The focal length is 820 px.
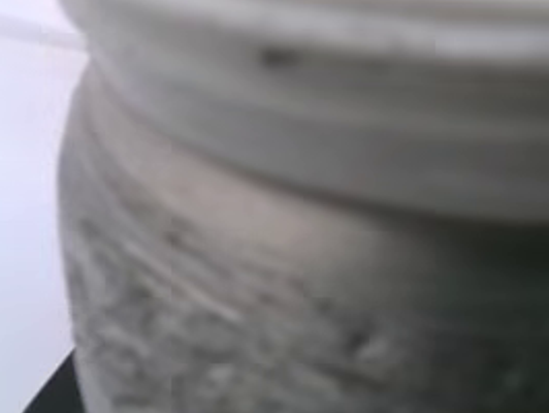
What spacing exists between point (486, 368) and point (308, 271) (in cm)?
1.3

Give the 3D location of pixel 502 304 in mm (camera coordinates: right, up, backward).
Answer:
(15, -7, -54)

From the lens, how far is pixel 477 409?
0.164 ft

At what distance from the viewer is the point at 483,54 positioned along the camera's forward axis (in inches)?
3.32

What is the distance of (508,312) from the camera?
5.3cm

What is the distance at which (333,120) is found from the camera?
7.8 centimetres

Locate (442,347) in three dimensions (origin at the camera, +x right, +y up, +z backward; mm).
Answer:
(11, -9, -52)

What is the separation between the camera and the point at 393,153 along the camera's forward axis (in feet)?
0.246

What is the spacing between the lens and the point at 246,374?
54 mm

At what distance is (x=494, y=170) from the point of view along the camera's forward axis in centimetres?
7.5

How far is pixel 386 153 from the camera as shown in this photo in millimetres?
75

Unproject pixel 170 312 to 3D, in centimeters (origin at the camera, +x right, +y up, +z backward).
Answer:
(-0.7, -0.8, -5.8)

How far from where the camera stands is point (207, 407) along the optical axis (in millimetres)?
56
